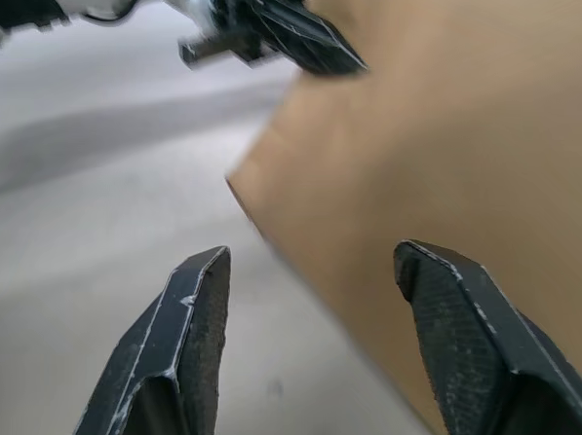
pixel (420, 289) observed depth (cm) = 9.0
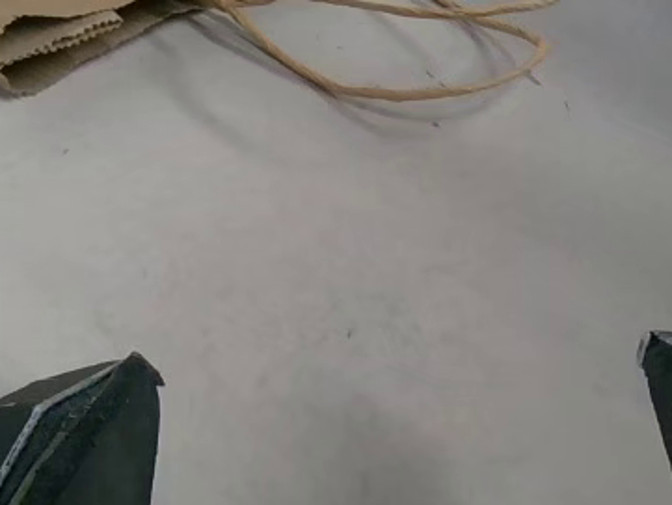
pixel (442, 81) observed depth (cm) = 22.2
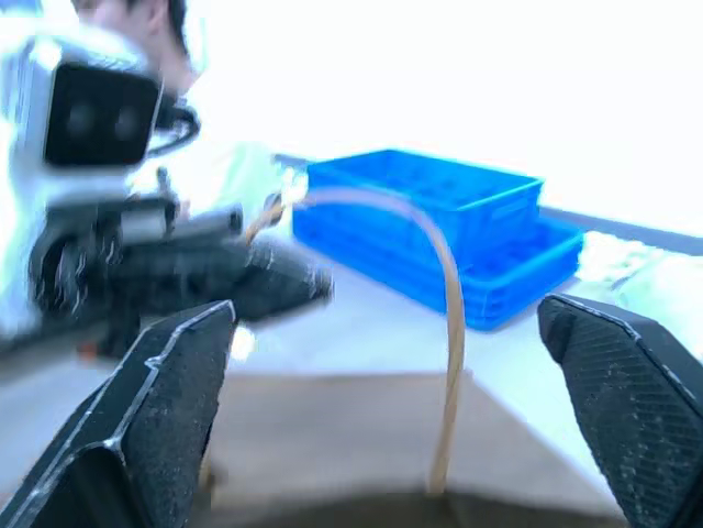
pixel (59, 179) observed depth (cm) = 14.8
